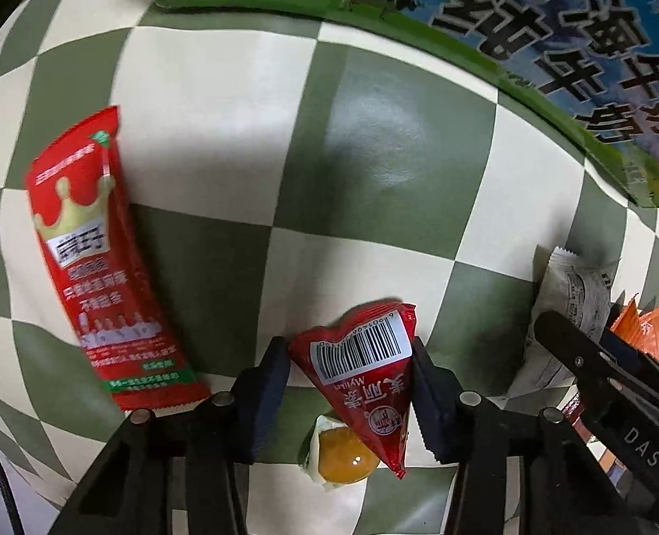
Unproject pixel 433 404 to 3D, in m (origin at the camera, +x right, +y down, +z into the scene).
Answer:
(0.030, 0.041, 0.075)

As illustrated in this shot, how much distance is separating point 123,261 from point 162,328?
0.098 feet

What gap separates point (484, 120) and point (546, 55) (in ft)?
0.14

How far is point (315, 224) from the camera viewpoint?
4.01 inches

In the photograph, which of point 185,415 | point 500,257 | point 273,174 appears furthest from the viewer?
point 500,257

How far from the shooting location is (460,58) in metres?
0.09

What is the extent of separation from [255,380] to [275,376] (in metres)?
0.01

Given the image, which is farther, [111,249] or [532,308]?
[532,308]

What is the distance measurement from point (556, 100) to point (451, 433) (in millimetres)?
141

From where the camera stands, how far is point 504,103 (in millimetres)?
95

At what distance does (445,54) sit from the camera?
0.278 ft

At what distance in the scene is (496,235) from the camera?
0.11 meters

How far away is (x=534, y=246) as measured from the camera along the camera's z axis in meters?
0.12

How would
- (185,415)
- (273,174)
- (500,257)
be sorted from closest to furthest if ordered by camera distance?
(185,415) → (273,174) → (500,257)

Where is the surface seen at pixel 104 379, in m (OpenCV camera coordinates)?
(-0.104, 0.051, 0.096)

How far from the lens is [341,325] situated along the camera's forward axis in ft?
0.37

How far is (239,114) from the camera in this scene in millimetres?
85

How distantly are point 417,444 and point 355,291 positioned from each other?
12.2 centimetres

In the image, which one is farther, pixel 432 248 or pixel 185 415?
pixel 432 248

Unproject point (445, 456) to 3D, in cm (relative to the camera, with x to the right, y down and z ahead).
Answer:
(3.0, 5.1, 6.2)

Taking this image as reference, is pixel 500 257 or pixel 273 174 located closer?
pixel 273 174

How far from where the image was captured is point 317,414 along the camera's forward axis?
13.6 cm

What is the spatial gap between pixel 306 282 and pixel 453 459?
7.8 centimetres
